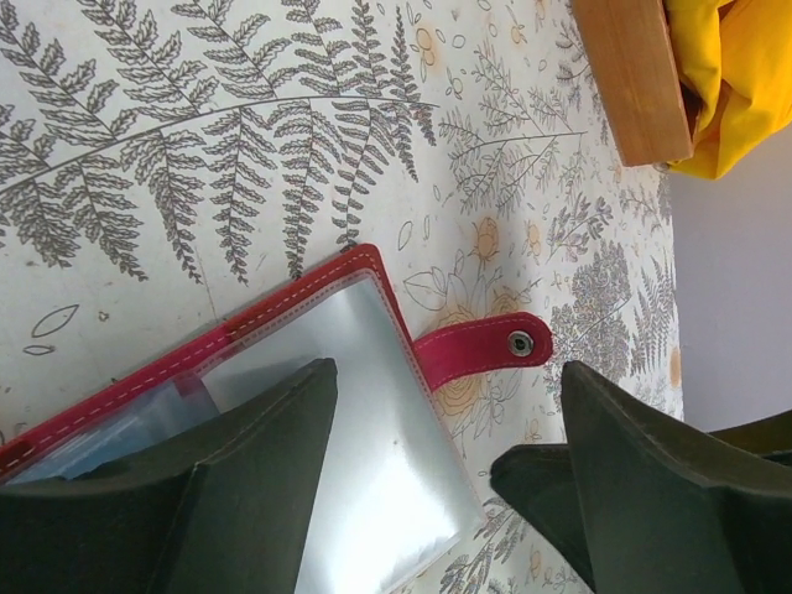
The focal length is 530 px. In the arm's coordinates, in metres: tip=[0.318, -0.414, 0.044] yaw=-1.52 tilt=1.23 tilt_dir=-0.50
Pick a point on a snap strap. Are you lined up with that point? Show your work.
Snap strap: at (489, 347)
Spot straight below the gripper: (375, 365)
Offset right in the picture ≈ 0.044 m
Offset up in the picture ≈ 0.006 m
Picture right, in the arm's axes = (cos(yaw), sin(yaw)) = (cos(-1.52), sin(-1.52)) = (0.051, -0.999)
Picture up, in the arm's axes = (-sin(yaw), cos(yaw)) = (0.999, 0.051)
Move = offset right × picture right + offset up × picture up = 0.044 × (0.051, -0.999) + 0.006 × (0.999, 0.051) = (0.008, -0.044) m
Target = tip + move = (0.318, -0.414) + (0.008, -0.044) = (0.326, -0.458) m
Length of the move = √(0.008² + (-0.044)²) = 0.045 m
Lined up (within 0.02 m)? 0.045 ≥ 0.02, so no
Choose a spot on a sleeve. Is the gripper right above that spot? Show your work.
Sleeve: at (363, 407)
Spot straight below the gripper: (375, 365)
Offset right in the picture ≈ -0.006 m
Offset up in the picture ≈ -0.012 m
Picture right, in the arm's axes = (cos(yaw), sin(yaw)) = (cos(-1.52), sin(-1.52)) = (0.051, -0.999)
Picture up, in the arm's axes = (-sin(yaw), cos(yaw)) = (0.999, 0.051)
Move = offset right × picture right + offset up × picture up = -0.006 × (0.051, -0.999) + (-0.012) × (0.999, 0.051) = (-0.012, 0.005) m
Target = tip + move = (0.318, -0.414) + (-0.012, 0.005) = (0.306, -0.409) m
Length of the move = √((-0.012)² + 0.005²) = 0.013 m
Lined up (within 0.02 m)? 0.013 < 0.02, so yes
